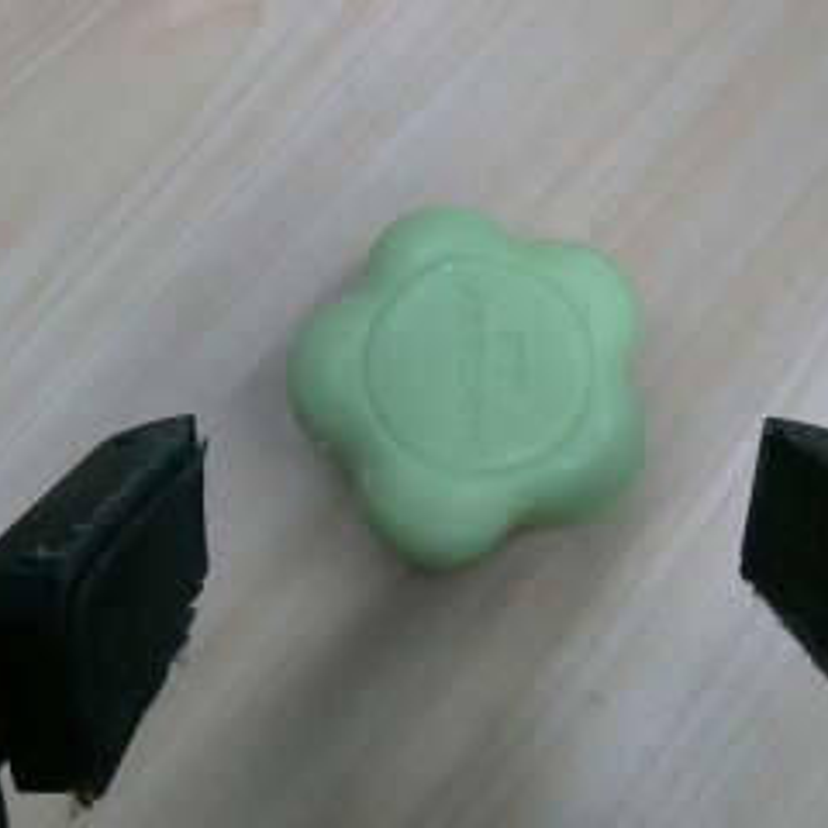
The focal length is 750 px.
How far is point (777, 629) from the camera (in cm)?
15.3
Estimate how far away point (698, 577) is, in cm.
15.5
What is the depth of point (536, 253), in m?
0.13
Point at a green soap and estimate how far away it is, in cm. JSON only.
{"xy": [457, 370], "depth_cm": 12.5}
